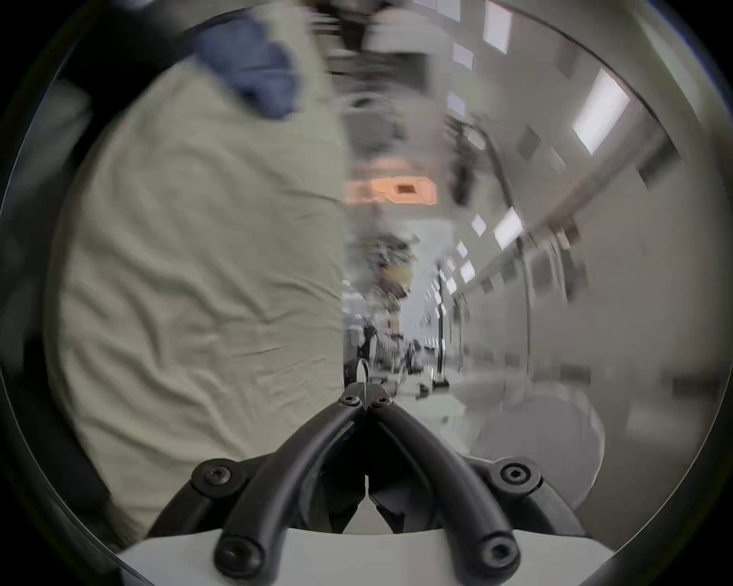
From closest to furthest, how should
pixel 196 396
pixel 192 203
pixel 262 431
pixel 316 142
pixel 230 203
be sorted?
pixel 192 203 → pixel 196 396 → pixel 230 203 → pixel 262 431 → pixel 316 142

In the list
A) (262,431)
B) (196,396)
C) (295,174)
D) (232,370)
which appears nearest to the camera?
(196,396)

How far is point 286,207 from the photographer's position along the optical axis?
1.607 ft

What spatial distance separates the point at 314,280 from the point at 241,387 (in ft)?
1.452

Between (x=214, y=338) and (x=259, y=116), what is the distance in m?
0.433

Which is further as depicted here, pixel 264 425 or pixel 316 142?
pixel 316 142

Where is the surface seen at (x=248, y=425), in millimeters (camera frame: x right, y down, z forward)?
(-267, 298, 380)

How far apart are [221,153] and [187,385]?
0.369m

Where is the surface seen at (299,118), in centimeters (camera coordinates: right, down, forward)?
(-18.8, -48.6, 45.2)

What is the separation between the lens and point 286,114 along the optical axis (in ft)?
1.279

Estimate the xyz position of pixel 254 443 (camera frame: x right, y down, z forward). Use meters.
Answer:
(-0.271, 0.362, 0.394)

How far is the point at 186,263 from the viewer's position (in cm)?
23.4

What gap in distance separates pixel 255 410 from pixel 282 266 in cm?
35.8

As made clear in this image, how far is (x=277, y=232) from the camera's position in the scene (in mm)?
472

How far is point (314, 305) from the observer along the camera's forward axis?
76.5 centimetres

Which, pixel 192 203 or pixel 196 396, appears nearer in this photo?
pixel 192 203

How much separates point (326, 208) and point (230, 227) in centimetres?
51.3

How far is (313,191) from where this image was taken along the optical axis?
25.02 inches

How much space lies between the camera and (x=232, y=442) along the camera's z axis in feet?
1.041

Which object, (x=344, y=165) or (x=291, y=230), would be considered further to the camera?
(x=344, y=165)

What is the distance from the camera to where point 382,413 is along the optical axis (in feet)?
0.281

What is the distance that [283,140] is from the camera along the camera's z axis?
412 millimetres

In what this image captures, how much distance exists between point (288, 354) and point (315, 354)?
0.236 metres
